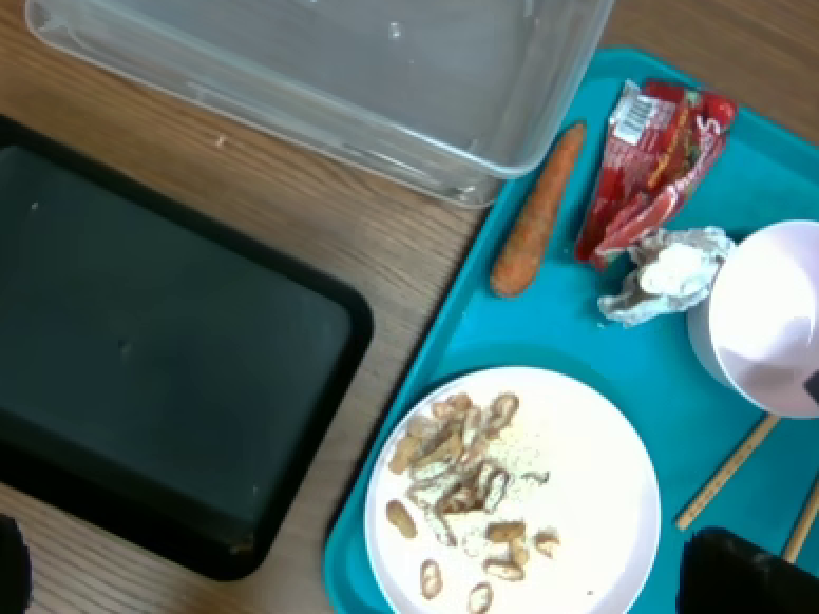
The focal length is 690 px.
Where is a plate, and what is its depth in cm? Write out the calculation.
Pixel: (558, 608)
Edge pixels: (366, 517), (659, 517)
Span in pixels = 659 − 366 = 293 px
Real span ≈ 18.4 cm
Depth = focal length × real span / span in pixels = 690 × 18.4 / 293 = 43.3 cm
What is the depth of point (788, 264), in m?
0.43
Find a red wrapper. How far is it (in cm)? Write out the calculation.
Pixel: (672, 119)
Edge pixels: (604, 162), (691, 194)
Span in pixels = √((691 − 604)² + (194 − 162)²) = 93 px
Real span ≈ 5.7 cm
Depth = focal length × real span / span in pixels = 690 × 5.7 / 93 = 42.3 cm
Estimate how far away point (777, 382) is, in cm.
43.1
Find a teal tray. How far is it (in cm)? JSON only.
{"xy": [773, 182], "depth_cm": 46.2}
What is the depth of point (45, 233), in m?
0.42
